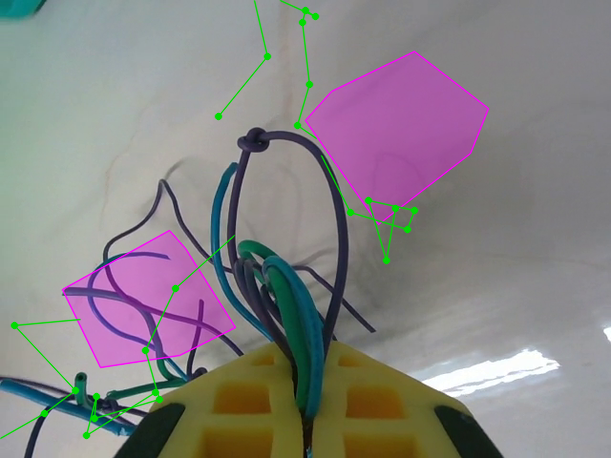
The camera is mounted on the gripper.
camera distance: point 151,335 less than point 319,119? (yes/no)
No
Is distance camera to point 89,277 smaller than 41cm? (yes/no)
Yes
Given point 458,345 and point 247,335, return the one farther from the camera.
Point 247,335 is deeper.
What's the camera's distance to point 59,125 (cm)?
Depth: 19.9cm.
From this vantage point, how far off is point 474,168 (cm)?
Its depth is about 12.1cm.
